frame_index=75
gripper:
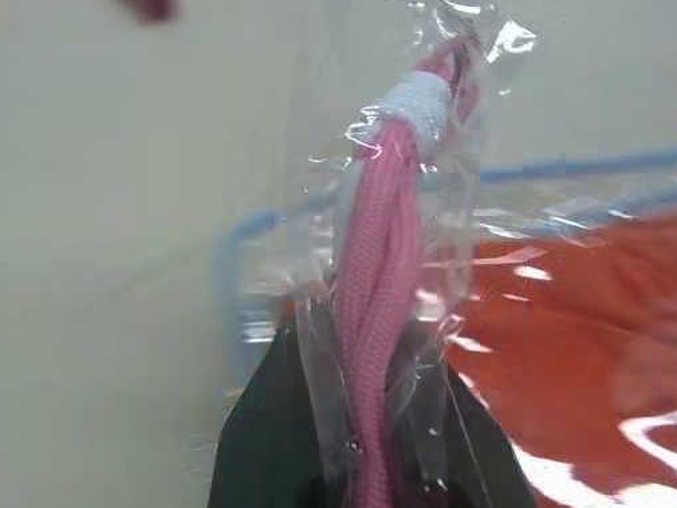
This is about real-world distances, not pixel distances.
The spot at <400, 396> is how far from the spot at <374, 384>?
around 0.4cm
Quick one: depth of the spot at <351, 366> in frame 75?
around 6.6cm
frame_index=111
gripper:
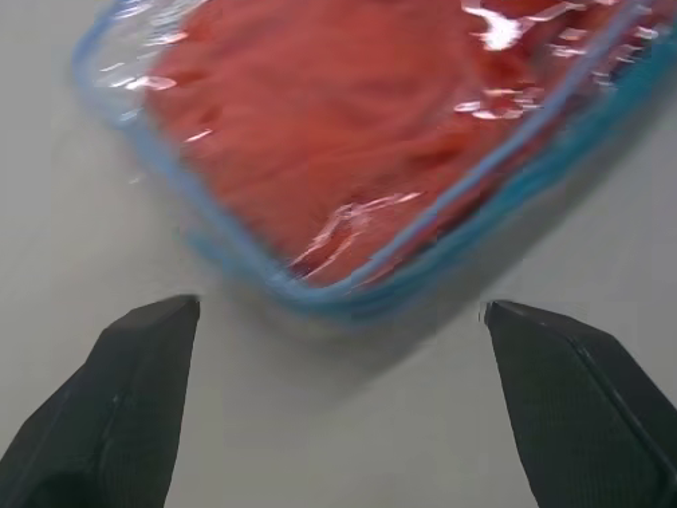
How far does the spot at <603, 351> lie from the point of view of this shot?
around 7.4cm
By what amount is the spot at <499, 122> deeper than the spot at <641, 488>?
around 10.4cm
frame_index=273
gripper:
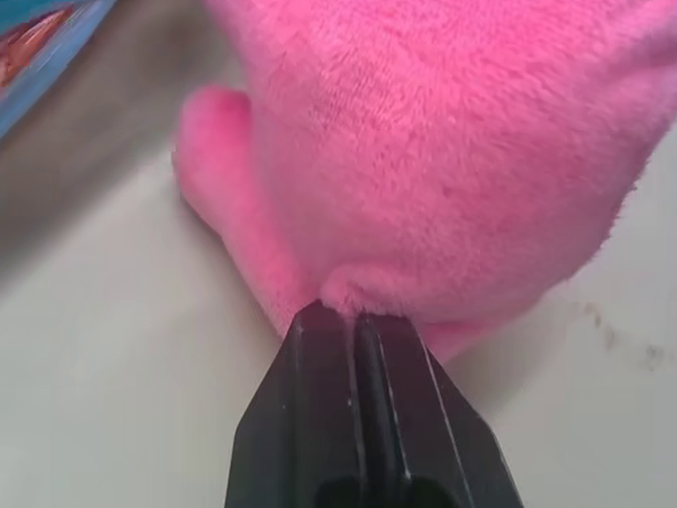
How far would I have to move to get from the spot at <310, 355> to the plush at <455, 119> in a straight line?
around 3.7cm
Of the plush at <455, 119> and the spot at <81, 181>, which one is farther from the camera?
the spot at <81, 181>
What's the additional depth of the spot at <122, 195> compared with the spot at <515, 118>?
around 6.8cm
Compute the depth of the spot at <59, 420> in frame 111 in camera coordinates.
around 6.0cm
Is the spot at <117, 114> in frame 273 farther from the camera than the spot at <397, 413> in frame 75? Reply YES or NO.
YES
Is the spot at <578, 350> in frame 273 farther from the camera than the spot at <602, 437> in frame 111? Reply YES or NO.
YES
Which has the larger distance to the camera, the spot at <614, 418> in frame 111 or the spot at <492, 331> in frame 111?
the spot at <492, 331> in frame 111
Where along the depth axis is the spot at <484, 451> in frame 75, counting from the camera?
around 6.2cm
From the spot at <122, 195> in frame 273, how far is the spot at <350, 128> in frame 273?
around 8.5cm
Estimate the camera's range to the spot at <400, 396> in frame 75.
around 6.4cm
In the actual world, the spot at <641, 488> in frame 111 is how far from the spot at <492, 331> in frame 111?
around 4.5cm
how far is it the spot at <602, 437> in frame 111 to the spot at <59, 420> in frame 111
around 6.7cm
